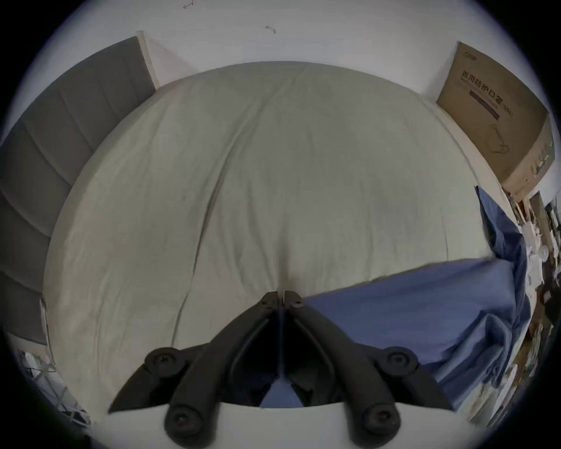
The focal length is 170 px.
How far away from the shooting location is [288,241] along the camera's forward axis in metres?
0.142

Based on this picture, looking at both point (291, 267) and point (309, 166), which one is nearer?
point (291, 267)

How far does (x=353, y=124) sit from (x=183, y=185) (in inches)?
10.62

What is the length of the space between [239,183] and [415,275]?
20.9cm

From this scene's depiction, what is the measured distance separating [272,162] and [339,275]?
0.453ft

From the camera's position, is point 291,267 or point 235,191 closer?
point 291,267

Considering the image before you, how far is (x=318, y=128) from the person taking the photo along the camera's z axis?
0.215m

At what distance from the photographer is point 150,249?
0.138m

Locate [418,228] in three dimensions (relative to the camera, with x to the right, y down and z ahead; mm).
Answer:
(155, 4, 145)

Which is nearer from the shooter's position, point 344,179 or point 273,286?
point 273,286

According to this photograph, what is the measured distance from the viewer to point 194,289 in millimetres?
124

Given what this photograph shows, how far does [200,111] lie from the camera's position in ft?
0.845

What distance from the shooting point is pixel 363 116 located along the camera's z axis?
243 millimetres

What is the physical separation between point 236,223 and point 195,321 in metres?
0.095

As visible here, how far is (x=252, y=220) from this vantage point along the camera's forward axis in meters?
0.151

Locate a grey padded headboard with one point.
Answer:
(60, 146)

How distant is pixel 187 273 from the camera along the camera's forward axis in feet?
0.424

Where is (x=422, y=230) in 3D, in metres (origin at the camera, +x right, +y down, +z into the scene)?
(0.162, 0.006, 0.144)
